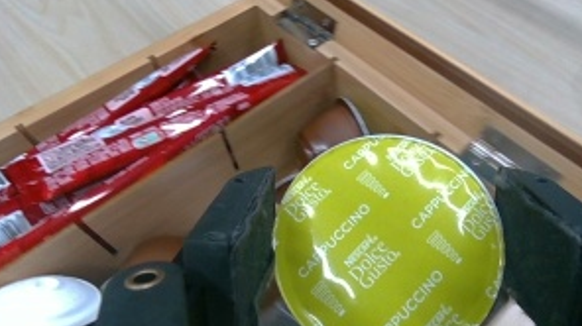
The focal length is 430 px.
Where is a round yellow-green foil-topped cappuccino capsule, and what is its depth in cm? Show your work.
Position in the image: (390, 240)
Opposite edges: (276, 251), (502, 251)
Span in the image = 502 − 276 = 226 px
Real span ≈ 4.4 cm
Distance from the camera = focal length × real span ÷ span in the image = 430 × 4.4 ÷ 226 = 8.4 cm
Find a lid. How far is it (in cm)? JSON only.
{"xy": [581, 77], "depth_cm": 31.8}
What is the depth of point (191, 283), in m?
0.066
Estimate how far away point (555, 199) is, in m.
0.078
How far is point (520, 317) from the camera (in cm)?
14.8
